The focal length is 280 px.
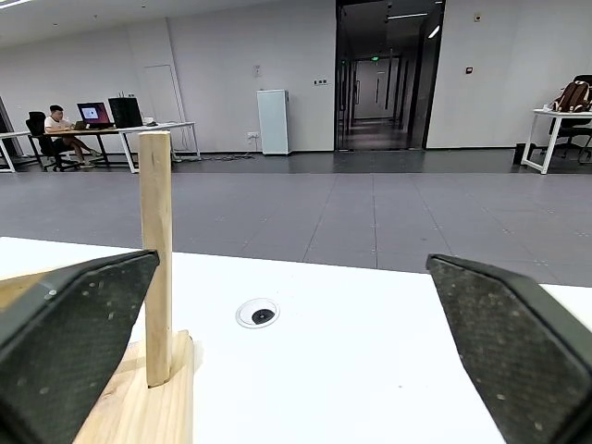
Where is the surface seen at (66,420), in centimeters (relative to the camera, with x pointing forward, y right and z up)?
(5.8, -4.7, -3.8)

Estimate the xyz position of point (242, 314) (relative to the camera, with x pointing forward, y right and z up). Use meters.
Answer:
(0.375, -0.069, -0.100)

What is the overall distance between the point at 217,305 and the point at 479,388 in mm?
360

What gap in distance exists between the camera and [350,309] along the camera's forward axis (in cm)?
37.2

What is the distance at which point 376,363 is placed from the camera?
0.964 ft

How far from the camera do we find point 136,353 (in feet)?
0.988

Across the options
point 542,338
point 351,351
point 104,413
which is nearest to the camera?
point 542,338

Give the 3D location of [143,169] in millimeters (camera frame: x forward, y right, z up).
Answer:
(198, -106, 49)

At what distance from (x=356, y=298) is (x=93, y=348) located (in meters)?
0.355

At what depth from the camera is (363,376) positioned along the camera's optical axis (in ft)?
0.921

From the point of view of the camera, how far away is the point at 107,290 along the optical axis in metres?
0.072

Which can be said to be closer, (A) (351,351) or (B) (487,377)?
(B) (487,377)

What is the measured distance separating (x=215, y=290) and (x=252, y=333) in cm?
11.0

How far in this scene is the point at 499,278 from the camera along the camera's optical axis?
0.066 meters

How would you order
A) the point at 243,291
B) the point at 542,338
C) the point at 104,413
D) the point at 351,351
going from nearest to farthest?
1. the point at 542,338
2. the point at 104,413
3. the point at 351,351
4. the point at 243,291

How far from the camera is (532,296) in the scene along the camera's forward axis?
0.060 m

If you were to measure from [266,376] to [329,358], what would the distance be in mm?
69

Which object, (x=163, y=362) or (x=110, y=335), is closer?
(x=110, y=335)

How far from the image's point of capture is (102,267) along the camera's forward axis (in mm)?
71

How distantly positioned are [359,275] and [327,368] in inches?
7.15

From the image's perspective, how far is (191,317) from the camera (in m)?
0.372

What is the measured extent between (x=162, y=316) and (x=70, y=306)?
0.209 metres

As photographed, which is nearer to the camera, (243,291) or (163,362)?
(163,362)
